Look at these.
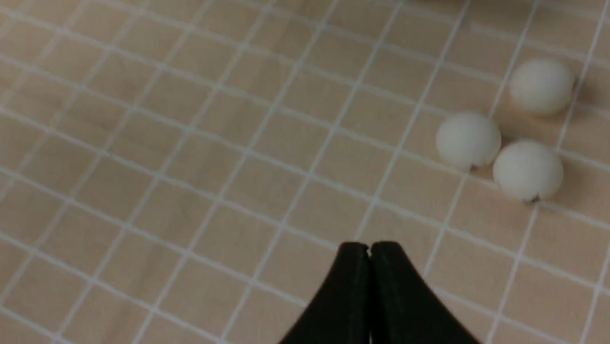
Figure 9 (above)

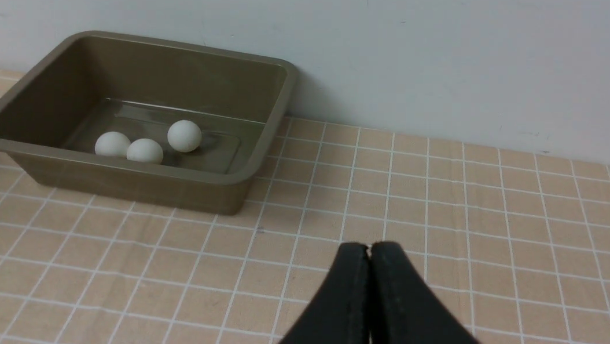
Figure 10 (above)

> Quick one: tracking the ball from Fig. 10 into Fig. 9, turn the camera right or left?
Right.
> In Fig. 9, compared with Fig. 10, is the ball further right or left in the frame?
Right.
